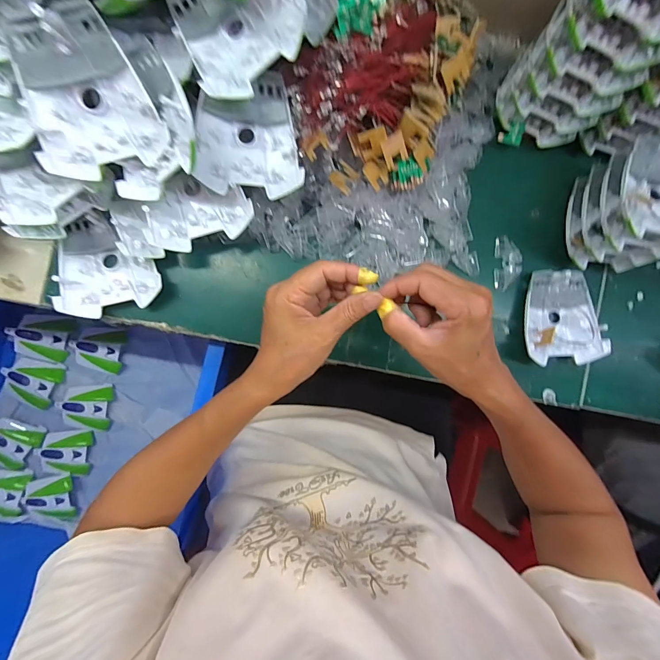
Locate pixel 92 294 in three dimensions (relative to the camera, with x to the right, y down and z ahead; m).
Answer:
(-0.247, -0.037, 0.360)

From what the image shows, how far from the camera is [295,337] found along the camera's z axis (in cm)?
26.8

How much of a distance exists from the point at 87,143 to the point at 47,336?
55.5cm

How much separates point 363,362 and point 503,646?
0.844ft

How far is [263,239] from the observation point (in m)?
0.38

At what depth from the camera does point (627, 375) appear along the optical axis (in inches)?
17.39

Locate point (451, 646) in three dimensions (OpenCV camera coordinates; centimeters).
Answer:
(7.2, 18.8, 20.5)

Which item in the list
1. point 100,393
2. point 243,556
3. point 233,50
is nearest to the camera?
point 243,556

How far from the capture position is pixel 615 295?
1.447 feet

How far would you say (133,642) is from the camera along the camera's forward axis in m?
0.21

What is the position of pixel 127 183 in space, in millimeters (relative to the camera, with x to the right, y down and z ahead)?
(-183, -132, 313)

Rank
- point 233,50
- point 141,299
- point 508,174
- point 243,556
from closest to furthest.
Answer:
point 243,556 < point 233,50 < point 141,299 < point 508,174

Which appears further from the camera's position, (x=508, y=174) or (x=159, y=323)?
(x=508, y=174)

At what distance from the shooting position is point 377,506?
340 millimetres

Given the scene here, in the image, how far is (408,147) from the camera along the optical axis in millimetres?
340

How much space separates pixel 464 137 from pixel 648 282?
0.995ft

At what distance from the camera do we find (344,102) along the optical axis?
0.30 m

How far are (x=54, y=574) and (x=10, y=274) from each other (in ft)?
0.95

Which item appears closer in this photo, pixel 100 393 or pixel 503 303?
pixel 503 303

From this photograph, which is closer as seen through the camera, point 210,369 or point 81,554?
point 81,554

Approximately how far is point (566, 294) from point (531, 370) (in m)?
0.10

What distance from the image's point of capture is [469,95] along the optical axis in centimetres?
39.9

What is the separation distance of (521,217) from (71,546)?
56.3 cm
